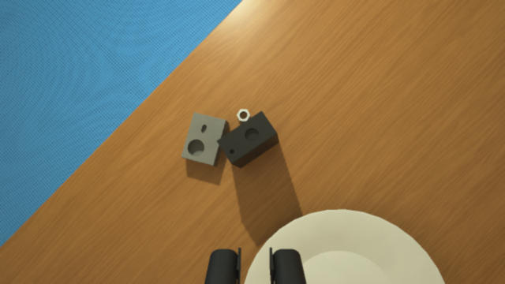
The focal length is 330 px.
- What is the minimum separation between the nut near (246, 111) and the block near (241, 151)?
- 0.6 in
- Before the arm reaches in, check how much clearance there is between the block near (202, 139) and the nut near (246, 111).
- 0.6 in
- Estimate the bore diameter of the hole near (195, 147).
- 0.9 in
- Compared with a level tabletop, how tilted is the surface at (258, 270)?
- 20 deg
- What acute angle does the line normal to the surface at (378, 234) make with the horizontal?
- 70 deg
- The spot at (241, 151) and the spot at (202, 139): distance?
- 3.3 in
